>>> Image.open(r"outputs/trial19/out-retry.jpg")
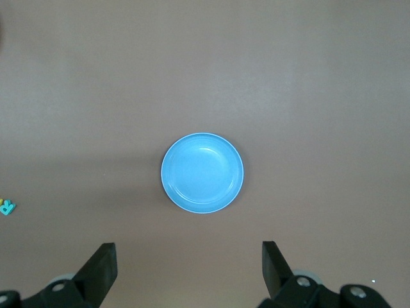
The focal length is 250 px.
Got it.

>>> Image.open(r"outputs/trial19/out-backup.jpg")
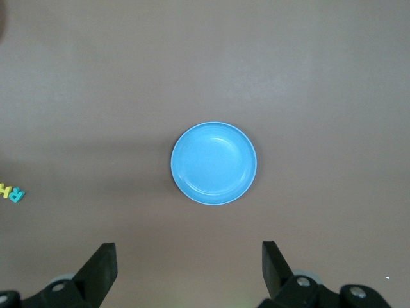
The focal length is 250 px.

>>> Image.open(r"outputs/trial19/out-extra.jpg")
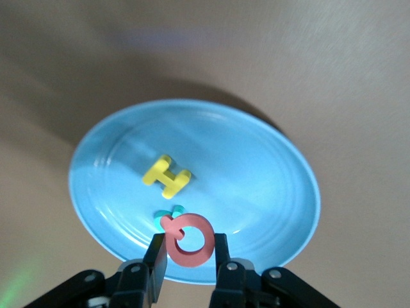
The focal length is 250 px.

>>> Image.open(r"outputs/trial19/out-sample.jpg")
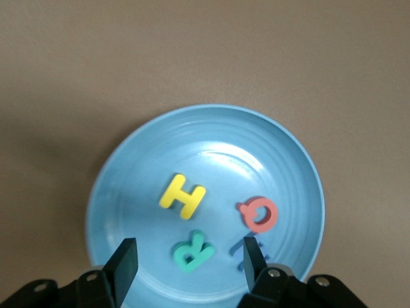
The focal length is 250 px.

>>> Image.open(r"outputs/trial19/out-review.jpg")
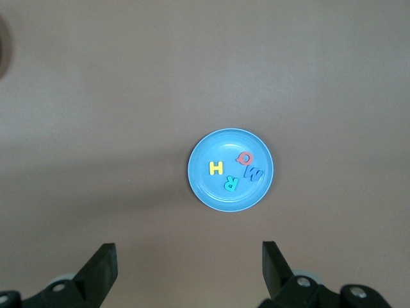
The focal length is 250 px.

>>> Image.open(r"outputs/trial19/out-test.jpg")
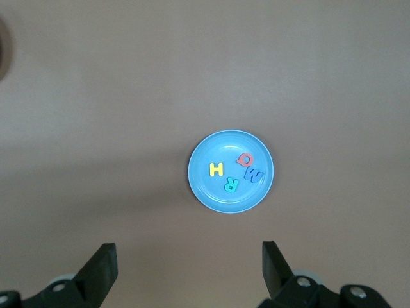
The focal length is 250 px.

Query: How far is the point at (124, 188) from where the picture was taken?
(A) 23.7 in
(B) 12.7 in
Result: (A)
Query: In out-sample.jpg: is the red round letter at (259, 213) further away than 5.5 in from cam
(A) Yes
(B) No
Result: (A)
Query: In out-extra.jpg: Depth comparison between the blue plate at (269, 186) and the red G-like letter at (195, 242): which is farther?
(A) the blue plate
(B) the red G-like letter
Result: (B)
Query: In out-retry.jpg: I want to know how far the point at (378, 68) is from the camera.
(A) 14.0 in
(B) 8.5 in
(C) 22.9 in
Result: (C)
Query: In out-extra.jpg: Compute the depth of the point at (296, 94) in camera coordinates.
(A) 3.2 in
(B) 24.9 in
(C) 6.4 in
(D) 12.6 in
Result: (C)
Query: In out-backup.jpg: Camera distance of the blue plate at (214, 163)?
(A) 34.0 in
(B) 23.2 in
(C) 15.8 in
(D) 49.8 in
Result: (B)
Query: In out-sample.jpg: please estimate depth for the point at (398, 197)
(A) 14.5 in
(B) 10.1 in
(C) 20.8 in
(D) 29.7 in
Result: (B)
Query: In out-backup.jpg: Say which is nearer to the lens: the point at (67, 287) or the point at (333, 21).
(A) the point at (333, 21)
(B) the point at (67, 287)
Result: (B)
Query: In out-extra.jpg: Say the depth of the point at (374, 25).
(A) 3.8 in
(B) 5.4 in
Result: (B)
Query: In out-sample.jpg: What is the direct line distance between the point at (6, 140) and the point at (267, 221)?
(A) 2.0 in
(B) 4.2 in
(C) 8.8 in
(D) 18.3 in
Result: (C)
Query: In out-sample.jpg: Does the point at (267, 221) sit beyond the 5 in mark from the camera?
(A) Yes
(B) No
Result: (A)
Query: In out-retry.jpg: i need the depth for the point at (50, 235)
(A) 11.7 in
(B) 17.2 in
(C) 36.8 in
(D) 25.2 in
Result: (D)
